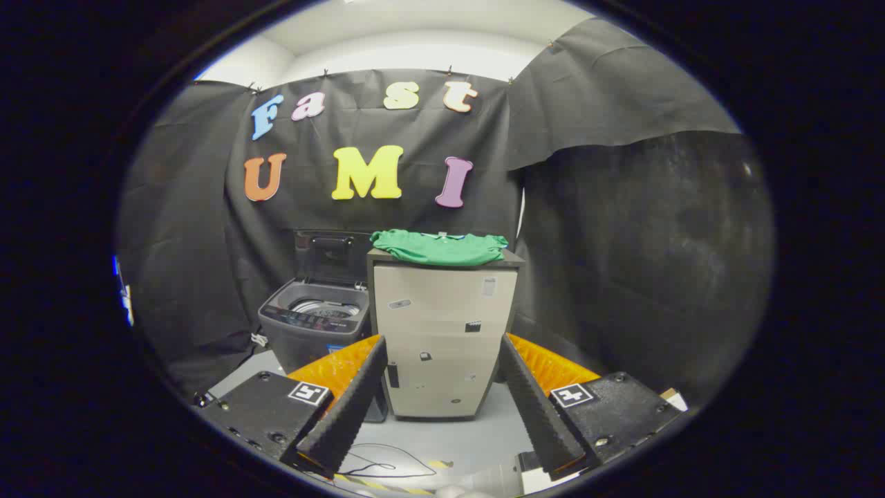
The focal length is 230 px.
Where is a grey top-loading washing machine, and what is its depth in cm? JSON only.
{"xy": [312, 330], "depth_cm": 49.8}
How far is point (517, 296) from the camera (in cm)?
54.9
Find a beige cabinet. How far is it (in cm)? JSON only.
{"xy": [442, 332], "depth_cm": 55.4}
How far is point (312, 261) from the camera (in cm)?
79.2
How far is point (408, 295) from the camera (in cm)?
50.9
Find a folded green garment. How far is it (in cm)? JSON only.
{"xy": [441, 247], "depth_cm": 57.1}
